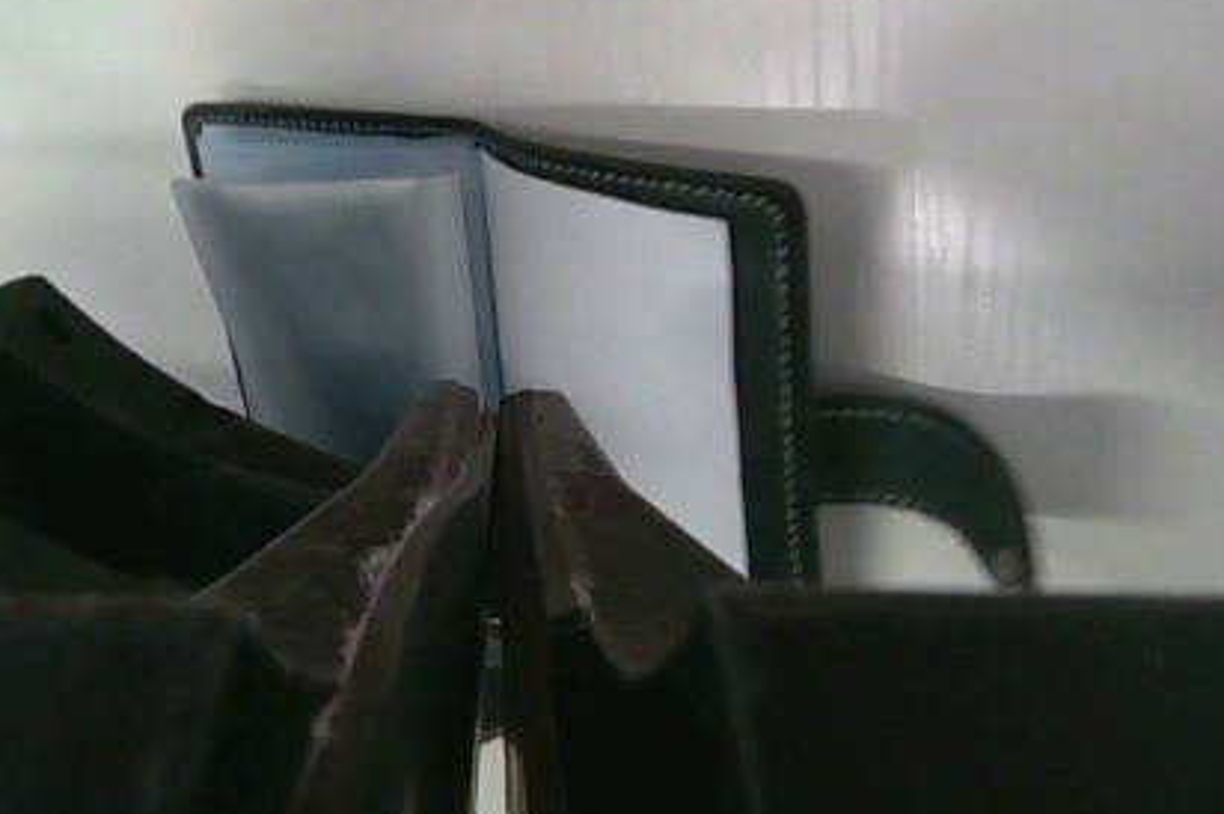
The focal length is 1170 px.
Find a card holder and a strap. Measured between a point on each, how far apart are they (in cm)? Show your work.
Card holder: at (637, 286), depth ≈ 20.7 cm
Strap: at (901, 456), depth ≈ 19.6 cm
Difference in the image plane ≈ 5.2 cm
Depth difference = 20.7 − 19.6 = 1.1 cm
Straight-line distance = √(difference in the image plane² + depth difference²) = √(5.2² + 1.1²) = 5.3 cm
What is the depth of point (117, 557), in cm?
20.9
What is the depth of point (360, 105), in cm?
24.1
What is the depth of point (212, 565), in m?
0.211
